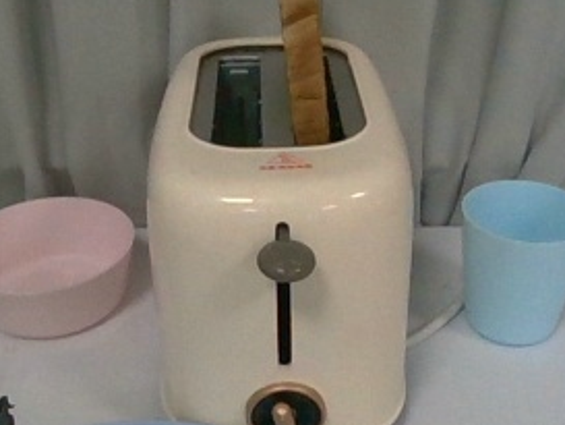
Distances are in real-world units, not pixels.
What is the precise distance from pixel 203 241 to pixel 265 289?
3.6 cm

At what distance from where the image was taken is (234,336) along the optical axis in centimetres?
38.8

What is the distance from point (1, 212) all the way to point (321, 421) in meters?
0.286

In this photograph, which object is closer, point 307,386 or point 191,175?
point 191,175

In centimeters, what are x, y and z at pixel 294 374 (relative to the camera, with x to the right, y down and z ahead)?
(0.6, 7.8, 39.8)

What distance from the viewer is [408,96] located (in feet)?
1.770

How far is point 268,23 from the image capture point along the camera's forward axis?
1.714 ft

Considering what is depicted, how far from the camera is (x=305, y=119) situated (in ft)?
1.389

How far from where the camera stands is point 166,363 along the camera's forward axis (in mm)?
423

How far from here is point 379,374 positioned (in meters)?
0.408

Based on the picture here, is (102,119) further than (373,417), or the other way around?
(102,119)

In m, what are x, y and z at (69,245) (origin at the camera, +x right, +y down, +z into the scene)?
(-0.153, 0.024, 0.585)

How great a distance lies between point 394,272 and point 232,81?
0.579 feet

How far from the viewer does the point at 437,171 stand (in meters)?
0.595

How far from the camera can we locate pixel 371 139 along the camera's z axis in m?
0.397

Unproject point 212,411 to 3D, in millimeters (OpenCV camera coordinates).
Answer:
(-36, 101, 415)

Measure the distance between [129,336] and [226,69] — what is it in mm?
178

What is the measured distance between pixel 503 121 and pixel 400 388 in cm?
22.1

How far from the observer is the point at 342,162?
1.239 ft

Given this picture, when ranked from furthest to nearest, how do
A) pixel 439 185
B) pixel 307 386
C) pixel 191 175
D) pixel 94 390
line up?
pixel 439 185
pixel 94 390
pixel 307 386
pixel 191 175

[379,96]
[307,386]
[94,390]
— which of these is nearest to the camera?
[307,386]

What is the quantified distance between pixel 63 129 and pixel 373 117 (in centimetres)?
25.2
